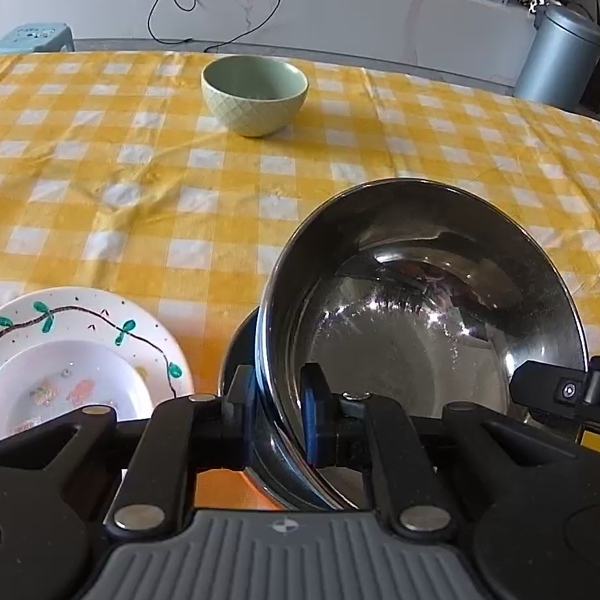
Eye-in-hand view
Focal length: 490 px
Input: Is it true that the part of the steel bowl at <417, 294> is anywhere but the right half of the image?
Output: no
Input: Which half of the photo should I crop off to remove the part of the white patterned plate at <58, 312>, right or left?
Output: left
